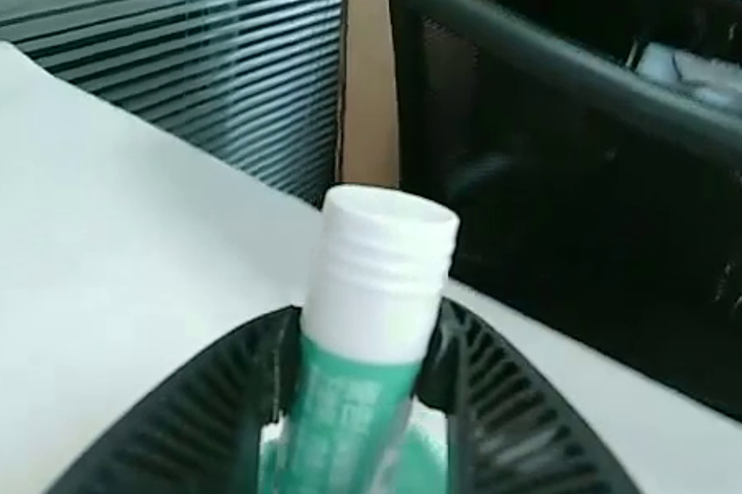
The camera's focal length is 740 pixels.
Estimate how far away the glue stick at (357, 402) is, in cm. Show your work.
True span ~ 2.0 cm
Edges: (295, 390), (408, 413)
Span in the image = sqrt((408 - 295)**2 + (413 - 390)**2) = 115 px
Distance from the camera = focal length * true span / span in the image = 740 * 2.0 / 115 = 12.9 cm
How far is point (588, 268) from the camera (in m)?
0.528
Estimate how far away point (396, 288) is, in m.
0.121
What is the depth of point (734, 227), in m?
0.431
